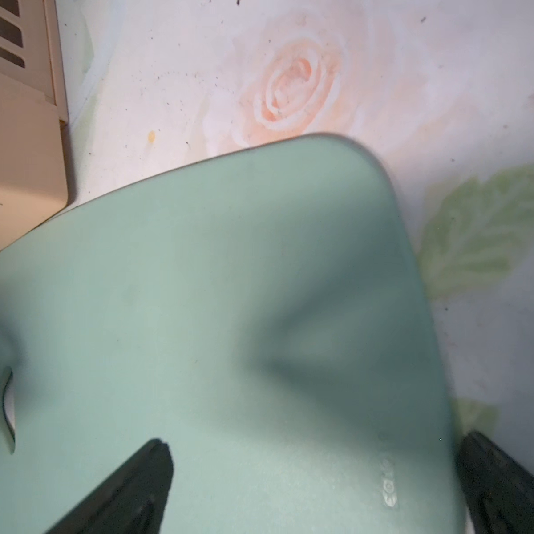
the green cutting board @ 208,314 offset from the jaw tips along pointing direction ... 5.7 centimetres
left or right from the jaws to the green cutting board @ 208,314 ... Left
